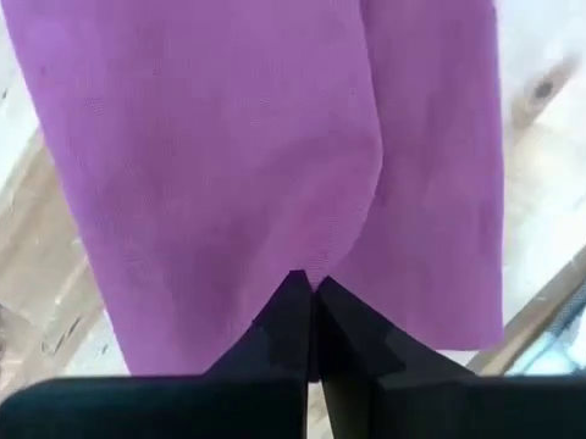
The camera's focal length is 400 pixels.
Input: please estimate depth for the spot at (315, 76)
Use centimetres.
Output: 11.9 cm
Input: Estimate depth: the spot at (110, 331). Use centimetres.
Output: 13.6 cm
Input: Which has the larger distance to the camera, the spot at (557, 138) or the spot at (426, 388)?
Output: the spot at (557, 138)
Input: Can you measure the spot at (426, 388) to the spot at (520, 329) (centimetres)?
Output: 12.3 cm
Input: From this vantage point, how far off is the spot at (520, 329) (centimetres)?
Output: 14.6 cm
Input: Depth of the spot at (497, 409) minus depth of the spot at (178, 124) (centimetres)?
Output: -8.3 cm
